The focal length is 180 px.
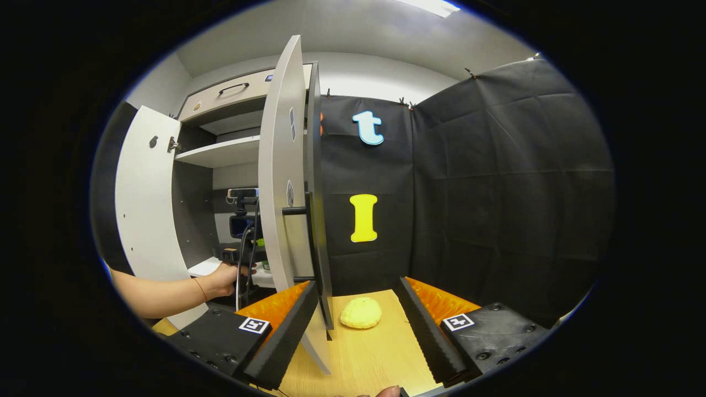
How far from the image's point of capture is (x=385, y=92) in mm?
1192

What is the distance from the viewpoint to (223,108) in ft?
1.235

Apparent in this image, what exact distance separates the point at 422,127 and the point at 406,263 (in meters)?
1.127

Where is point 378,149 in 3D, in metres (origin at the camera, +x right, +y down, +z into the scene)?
(0.165, -0.407, 1.127)

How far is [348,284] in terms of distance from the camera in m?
1.088

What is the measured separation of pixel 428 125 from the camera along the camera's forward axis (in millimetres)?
1024

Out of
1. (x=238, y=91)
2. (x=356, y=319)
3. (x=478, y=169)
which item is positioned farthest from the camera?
(x=478, y=169)

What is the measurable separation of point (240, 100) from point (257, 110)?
0.103 m

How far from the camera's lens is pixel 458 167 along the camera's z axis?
2.736 ft

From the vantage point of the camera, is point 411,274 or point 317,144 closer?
point 317,144

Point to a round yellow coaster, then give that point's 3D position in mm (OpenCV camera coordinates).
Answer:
(360, 312), at (27, 488, 566)

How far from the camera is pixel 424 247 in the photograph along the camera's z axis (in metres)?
1.089

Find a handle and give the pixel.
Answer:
(231, 88)

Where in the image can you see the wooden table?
(375, 353)

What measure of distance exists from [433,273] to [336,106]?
145.0 cm

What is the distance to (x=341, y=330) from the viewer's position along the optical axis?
0.537m

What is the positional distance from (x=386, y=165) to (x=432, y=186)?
34.0 cm

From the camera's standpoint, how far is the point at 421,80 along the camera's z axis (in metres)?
1.354

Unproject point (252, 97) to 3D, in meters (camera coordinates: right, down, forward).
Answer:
(-0.307, -0.361, 0.381)

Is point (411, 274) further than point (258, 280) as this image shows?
Yes
